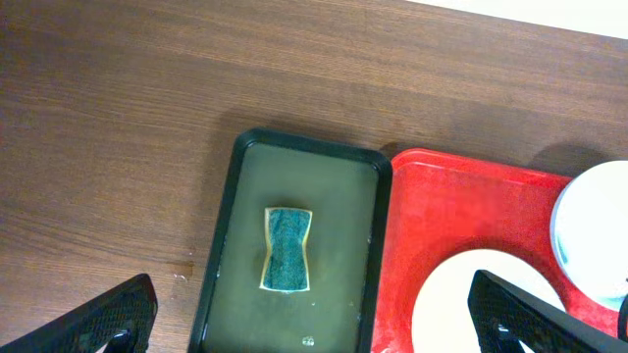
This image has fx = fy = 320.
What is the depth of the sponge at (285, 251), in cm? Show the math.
True span ≈ 9.1 cm
Edges: (284, 291), (287, 208)
Span in the image = √((287 − 284)² + (291 − 208)²) = 83 px
Depth = focal length × true span ÷ span in the image = 320 × 9.1 ÷ 83 = 35.1 cm
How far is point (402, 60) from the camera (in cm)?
45.6
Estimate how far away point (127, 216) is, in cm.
37.9
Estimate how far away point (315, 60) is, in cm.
44.3
